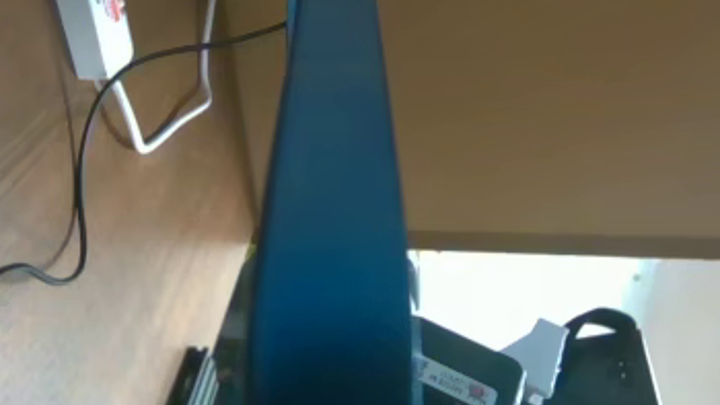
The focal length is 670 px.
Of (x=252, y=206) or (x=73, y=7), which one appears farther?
(x=252, y=206)

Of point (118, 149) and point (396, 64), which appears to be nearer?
point (118, 149)

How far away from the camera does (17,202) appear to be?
41.2 cm

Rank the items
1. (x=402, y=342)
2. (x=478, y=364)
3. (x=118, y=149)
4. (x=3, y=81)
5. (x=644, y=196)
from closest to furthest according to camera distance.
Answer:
(x=402, y=342)
(x=478, y=364)
(x=3, y=81)
(x=118, y=149)
(x=644, y=196)

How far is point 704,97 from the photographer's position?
2.800 ft

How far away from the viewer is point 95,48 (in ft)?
1.562

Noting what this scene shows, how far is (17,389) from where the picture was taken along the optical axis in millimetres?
412

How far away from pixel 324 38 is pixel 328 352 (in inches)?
2.32

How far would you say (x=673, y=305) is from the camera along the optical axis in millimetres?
3058

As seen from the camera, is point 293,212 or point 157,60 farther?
point 157,60

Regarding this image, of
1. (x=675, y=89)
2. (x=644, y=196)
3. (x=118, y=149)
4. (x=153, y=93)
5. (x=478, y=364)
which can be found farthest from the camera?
(x=644, y=196)

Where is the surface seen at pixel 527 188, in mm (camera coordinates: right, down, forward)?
(238, -21, 958)

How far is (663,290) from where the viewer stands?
3.027m

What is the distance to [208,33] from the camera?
0.786 m

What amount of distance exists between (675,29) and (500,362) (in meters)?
0.736

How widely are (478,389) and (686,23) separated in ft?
2.457

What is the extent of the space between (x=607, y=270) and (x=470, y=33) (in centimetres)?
224.3

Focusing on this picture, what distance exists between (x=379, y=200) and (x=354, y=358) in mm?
20

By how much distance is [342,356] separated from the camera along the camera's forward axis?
63mm

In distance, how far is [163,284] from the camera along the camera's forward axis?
64.8 cm

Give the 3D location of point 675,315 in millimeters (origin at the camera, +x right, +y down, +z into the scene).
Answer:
(1438, 515, 3085)

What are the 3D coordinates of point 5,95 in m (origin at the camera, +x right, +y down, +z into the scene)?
(-0.218, -0.066, 0.401)

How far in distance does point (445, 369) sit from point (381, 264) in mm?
144
